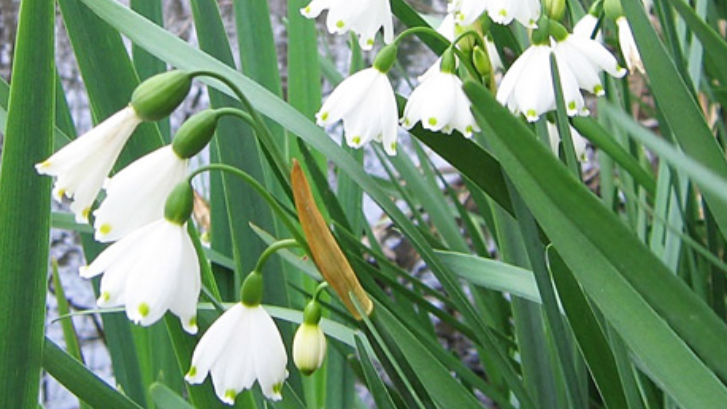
- I'd like to know the width of the flower cluster at column 169, row 241. Report lengths in centimeters.
- about 7.8 centimetres
- Tell me how wide the drooping white flower at column 151, row 275 is. Report lengths in centimeters.
- about 2.6 centimetres
